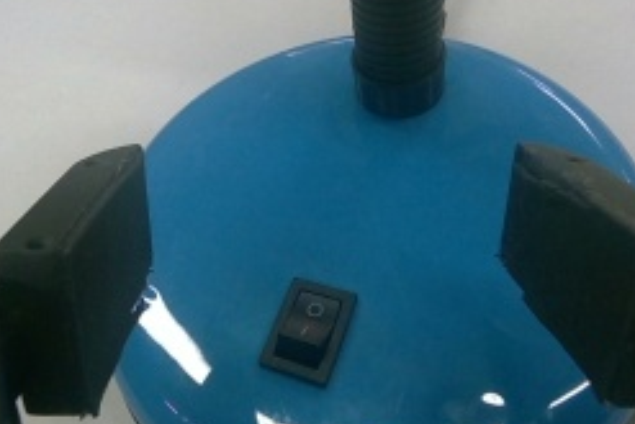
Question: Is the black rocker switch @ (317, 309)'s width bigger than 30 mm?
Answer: No

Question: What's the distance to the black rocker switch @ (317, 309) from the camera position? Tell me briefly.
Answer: Somewhere near 119 mm.

